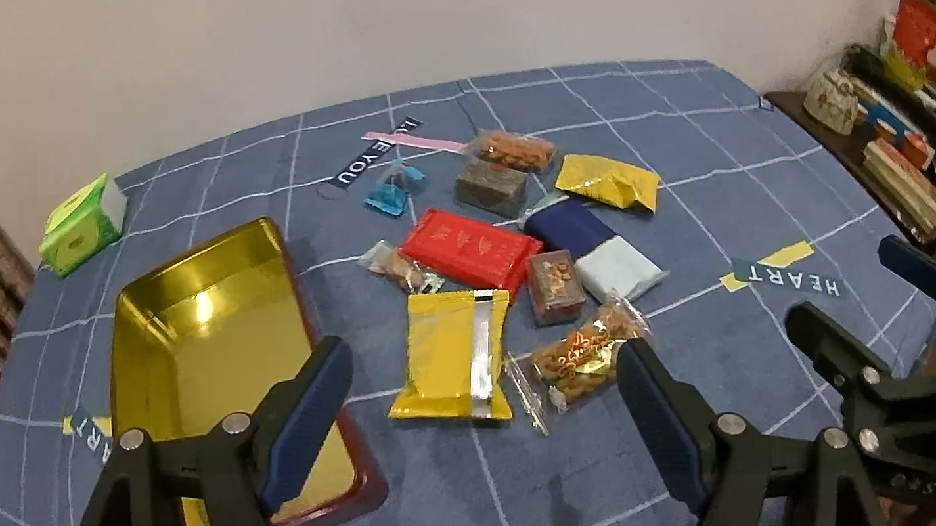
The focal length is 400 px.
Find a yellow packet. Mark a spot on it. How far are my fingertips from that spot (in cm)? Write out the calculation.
Where the fingertips would meet: at (481, 334), depth ≈ 13.1 cm
Yellow packet: at (612, 182), depth ≈ 35.1 cm
Forward = object depth - fingertip depth = 35.1 - 13.1 = 22.0 cm
Right of the fingertips ≈ 11.8 cm
Down from the fingertips ≈ -7.7 cm
Total distance = √(forward² + right² + down²) = √(22.0² + 11.8² + (-7.7)²) = 26.1 cm
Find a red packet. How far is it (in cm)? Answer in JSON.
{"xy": [466, 250], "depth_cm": 31.3}
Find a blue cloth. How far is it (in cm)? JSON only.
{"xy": [495, 523], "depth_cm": 18.4}
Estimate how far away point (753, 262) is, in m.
0.303
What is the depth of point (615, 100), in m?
0.503
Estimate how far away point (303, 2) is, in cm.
42.2
